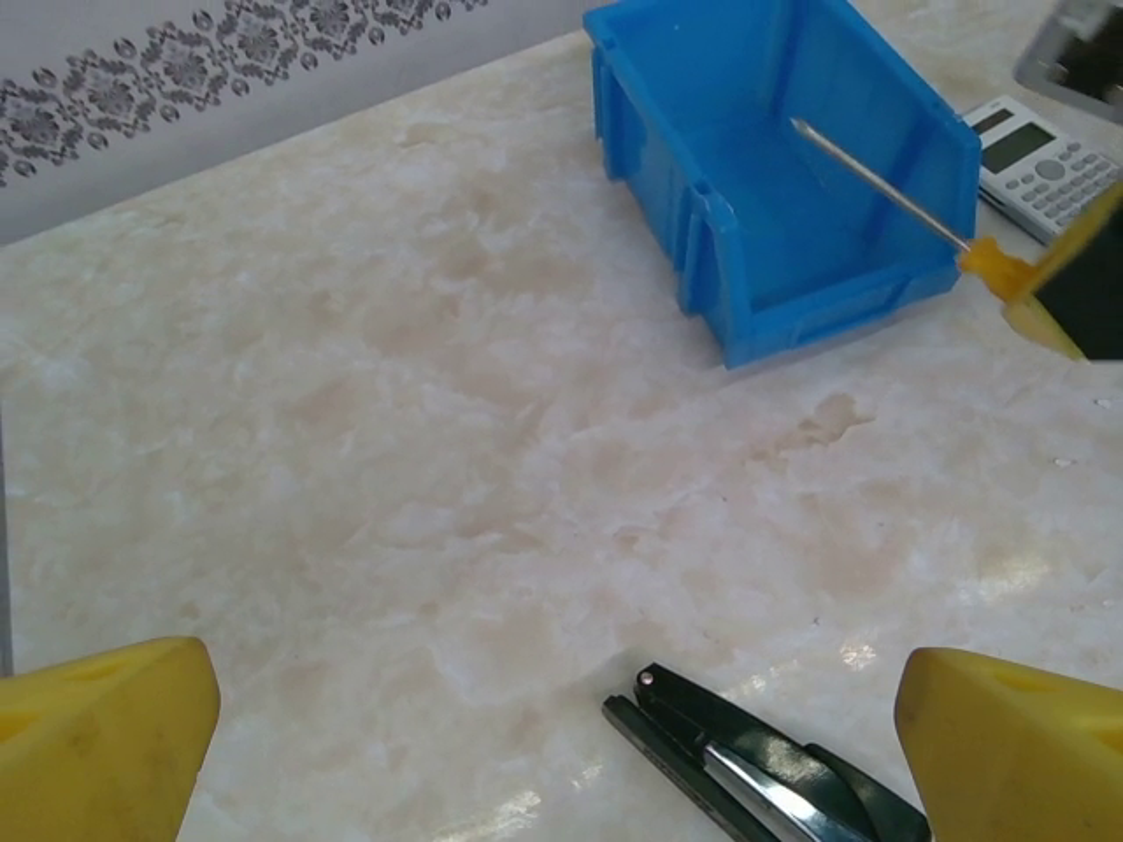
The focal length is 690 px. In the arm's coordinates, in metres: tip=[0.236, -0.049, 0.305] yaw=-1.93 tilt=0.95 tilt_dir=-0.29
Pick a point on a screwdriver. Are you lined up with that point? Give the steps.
Screwdriver: pixel (1062, 302)
Where the gripper would land if it went straight down: (602, 766)
Gap right in the image ≈ 0.179 m
Gap up in the image ≈ 0.149 m
Image right, in the arm's axes = (cos(yaw), sin(yaw)) = (cos(-1.93), sin(-1.93)) = (-0.352, -0.936)
Image up, in the arm's axes = (-sin(yaw), cos(yaw)) = (0.936, -0.352)
Move = gap right × image right + gap up × image up = 0.179 × (-0.352, -0.936) + 0.149 × (0.936, -0.352) = (0.076, -0.220) m
Target = tip + move = (0.236, -0.049) + (0.076, -0.220) = (0.312, -0.269) m
Length of the move = √(0.076² + (-0.220)²) = 0.233 m
Lined up (within 0.02 m)? 0.233 ≥ 0.02, so no
